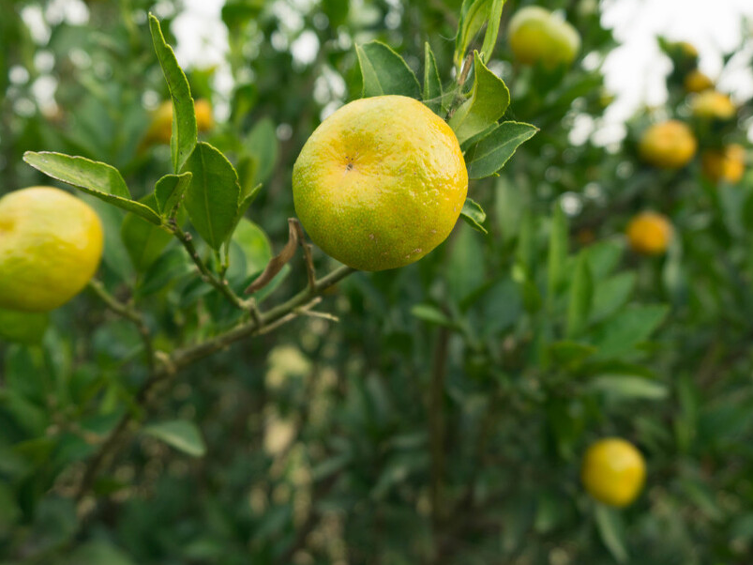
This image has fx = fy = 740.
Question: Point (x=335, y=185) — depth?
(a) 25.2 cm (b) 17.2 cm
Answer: a

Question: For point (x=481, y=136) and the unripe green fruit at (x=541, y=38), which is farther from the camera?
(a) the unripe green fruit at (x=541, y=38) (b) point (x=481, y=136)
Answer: a

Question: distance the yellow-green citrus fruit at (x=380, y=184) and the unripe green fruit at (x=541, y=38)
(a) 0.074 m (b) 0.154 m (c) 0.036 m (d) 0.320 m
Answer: d

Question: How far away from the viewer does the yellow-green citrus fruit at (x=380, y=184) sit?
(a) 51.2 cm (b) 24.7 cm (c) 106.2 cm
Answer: b

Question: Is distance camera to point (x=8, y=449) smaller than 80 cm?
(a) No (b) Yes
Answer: b

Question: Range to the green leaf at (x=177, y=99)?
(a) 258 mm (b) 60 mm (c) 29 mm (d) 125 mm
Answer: a

